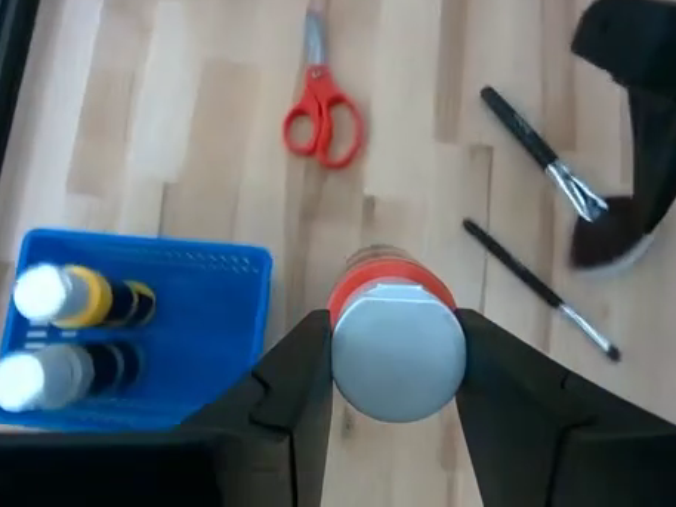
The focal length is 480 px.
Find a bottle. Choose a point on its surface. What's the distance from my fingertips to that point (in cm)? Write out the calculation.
Where the fingertips would meet: at (394, 329), depth: about 11.0 cm
Bottle: at (68, 299), depth: about 23.2 cm
Ahead = object depth - fingertip depth = 23.2 - 11.0 = 12.2 cm
Right of the fingertips: about -14.7 cm
Down from the fingertips: about 0.7 cm
Total distance = sqrt(ahead^2 + right^2 + down^2) = sqrt(12.2^2 + (-14.7)^2 + 0.7^2) = 19.1 cm
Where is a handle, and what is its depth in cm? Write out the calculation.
Location: (545, 157)
Edge pixels: (483, 88), (551, 163)
Apparent size = sqrt((551 - 483)^2 + (163 - 88)^2) = 101 px
Physical size: about 6.9 cm
Distance = focal length * physical size / apparent size = 480 * 6.9 / 101 = 32.8 cm
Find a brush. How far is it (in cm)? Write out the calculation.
Location: (472, 228)
Edge pixels: (463, 220), (618, 358)
Apparent size = sqrt((618 - 463)^2 + (358 - 220)^2) = 208 px
Physical size: about 13.1 cm
Distance = focal length * physical size / apparent size = 480 * 13.1 / 208 = 30.2 cm
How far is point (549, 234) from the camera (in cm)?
31.8
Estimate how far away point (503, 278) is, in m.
0.316
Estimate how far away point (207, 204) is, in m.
0.338
